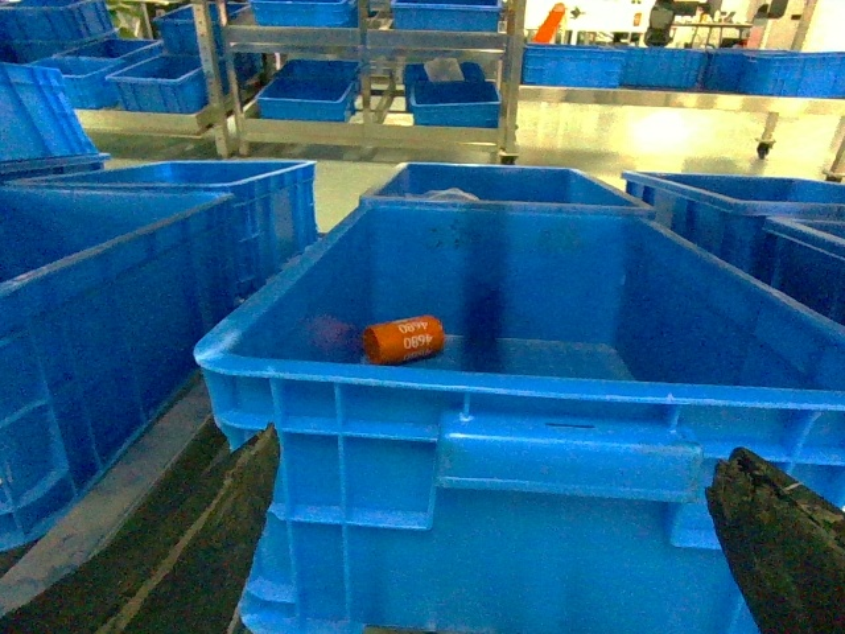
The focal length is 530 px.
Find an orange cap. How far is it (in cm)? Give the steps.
Position in the image: (405, 340)
Edge pixels: (365, 348), (444, 332)
Apparent span = sqrt((444 - 365)**2 + (348 - 332)**2) = 81 px
Actual span ~ 8.8 cm
Depth = focal length * actual span / apparent span = 530 * 8.8 / 81 = 57.6 cm
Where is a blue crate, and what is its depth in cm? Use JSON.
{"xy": [611, 357], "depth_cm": 61.9}
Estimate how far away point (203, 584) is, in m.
0.08
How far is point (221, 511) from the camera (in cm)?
8.1
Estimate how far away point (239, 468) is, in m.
0.09
